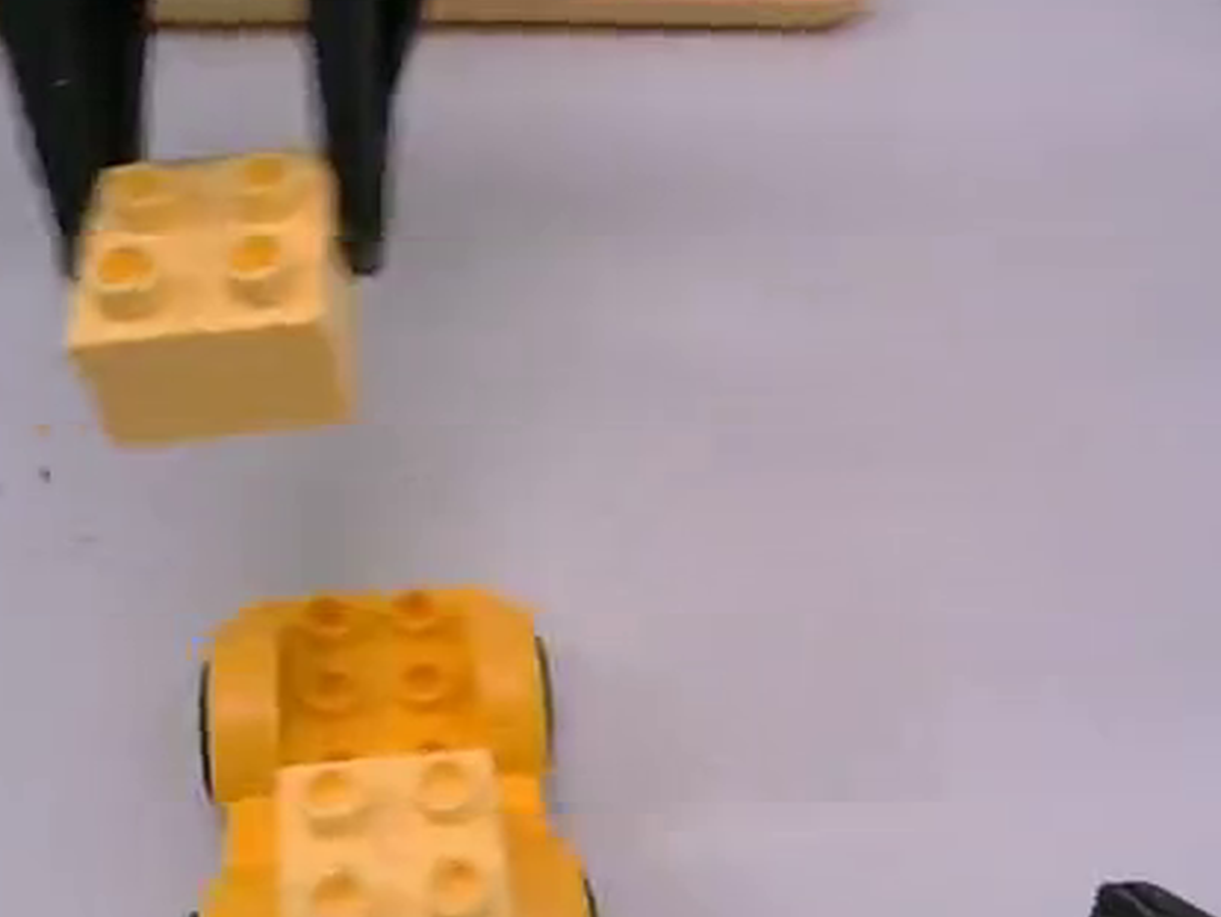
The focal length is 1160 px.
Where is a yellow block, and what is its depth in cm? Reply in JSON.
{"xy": [210, 305], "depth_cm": 14.3}
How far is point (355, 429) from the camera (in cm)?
28.0
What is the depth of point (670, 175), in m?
0.370
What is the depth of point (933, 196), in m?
0.373
